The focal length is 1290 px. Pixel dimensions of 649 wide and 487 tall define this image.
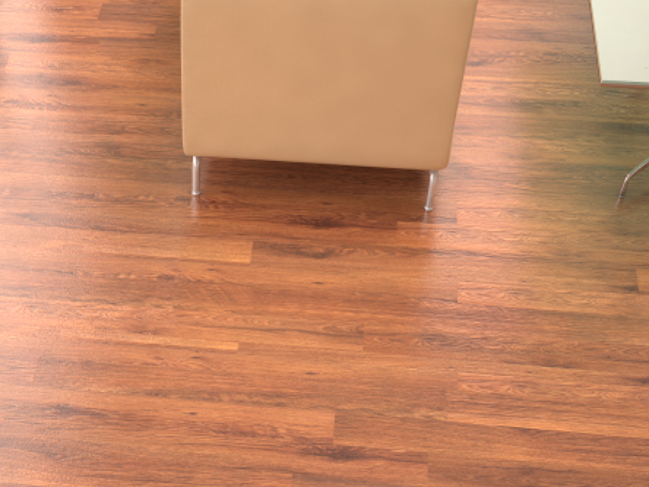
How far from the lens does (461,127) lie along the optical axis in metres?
4.83

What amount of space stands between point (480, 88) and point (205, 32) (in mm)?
1336

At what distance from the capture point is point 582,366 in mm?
3946

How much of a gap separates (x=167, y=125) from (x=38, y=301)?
39.7 inches

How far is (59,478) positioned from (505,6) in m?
2.89

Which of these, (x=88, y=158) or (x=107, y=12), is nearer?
(x=88, y=158)

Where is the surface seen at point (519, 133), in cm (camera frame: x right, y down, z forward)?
(68, -37, 481)

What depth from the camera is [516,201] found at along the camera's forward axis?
452 cm

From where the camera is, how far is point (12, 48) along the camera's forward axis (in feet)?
16.7

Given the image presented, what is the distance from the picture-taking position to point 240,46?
4082 millimetres

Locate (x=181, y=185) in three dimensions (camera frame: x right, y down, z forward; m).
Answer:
(-0.49, -0.20, 4.50)

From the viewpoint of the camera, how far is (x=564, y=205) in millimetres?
4520

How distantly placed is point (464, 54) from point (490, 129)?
78 cm

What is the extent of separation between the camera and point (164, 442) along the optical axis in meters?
3.61

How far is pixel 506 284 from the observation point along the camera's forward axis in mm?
4206

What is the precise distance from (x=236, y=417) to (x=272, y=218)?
903mm

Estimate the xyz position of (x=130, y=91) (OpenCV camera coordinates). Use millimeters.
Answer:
(-723, -564, 4911)

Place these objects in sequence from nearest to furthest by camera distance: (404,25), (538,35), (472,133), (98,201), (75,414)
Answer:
(75,414)
(404,25)
(98,201)
(472,133)
(538,35)

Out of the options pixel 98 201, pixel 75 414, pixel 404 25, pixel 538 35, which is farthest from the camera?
pixel 538 35

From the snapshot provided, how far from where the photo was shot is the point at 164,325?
3974mm

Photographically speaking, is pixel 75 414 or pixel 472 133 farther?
pixel 472 133

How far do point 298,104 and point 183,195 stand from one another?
1.76ft

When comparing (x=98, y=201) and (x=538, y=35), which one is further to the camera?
(x=538, y=35)
